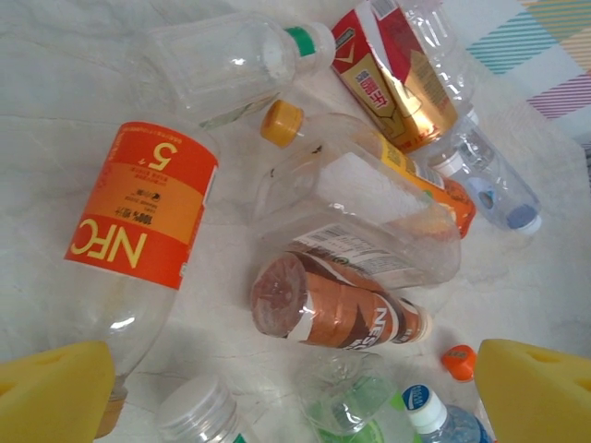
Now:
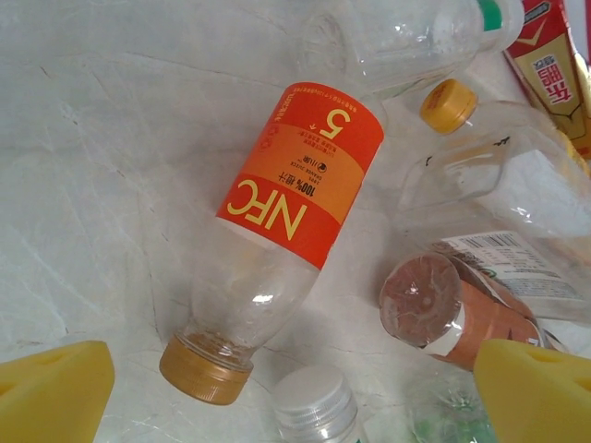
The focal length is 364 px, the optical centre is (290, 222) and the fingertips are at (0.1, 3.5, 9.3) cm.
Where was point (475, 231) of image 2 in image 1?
[312, 228]
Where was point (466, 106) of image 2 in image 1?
[294, 121]
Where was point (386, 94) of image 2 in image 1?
[223, 120]
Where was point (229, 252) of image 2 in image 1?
[82, 290]
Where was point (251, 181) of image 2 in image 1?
[91, 220]
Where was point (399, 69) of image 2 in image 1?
[221, 99]
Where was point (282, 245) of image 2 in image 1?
[126, 273]
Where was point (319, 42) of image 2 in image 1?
[149, 81]
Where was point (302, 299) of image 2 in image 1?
[163, 319]
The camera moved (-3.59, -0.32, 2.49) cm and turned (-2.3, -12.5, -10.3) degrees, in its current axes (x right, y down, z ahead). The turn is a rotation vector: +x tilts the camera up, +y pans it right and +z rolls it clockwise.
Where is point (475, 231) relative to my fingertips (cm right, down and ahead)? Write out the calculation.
Same point in image 1: (312, 228)
Lens distortion: small
Without the rotation = (312, 228) rotated by (2.3, 12.5, 10.3) degrees = (393, 225)
Parallax in x = 393 − 475 = -82 px
Pixels from centre = 393 − 290 = 103 px
Depth = (focal length × move right − pixels from centre × move ahead) / parallax = (364 × (-3.59) − 103 × 2.49) / (-82) = (-1306.76 − 256.47) / (-82) = -1563.23 / (-82) = 19.1 cm
Right of the camera = (x − centre x) × depth / focal length = (475 − 290) × 19.1 / 364 = 9.7 cm
Down from the camera = (y − centre y) × depth / focal length = (231 − 222) × 19.1 / 364 = 0.5 cm
From the fingertips = (right, down, depth) − fingertips = (9.7, 0.5, 19.1) − (0.1, 3.5, 9.3) = (9.6, -3.0, 9.8) cm
Between the fingers? no
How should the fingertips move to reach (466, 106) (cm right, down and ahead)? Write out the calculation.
Same point in image 1: (294, 121)
Lens distortion: small
Without the rotation = (294, 121) rotated by (2.3, 12.5, 10.3) degrees = (396, 111)
Parallax in x = 396 − 466 = -70 px
Pixels from centre = 396 − 290 = 106 px
Depth = (focal length × move right − pixels from centre × move ahead) / parallax = (364 × (-3.59) − 106 × 2.49) / (-70) = (-1306.76 − 263.94) / (-70) = -1570.7 / (-70) = 22.4 cm
Right of the camera ≈ 11.0 cm
Down from the camera ≈ -7.2 cm
From the fingertips = (right, down, depth) − fingertips = (11.0, -7.2, 22.4) − (0.1, 3.5, 9.3) = (10.9, -10.7, 13.1) cm
Between the fingers? no
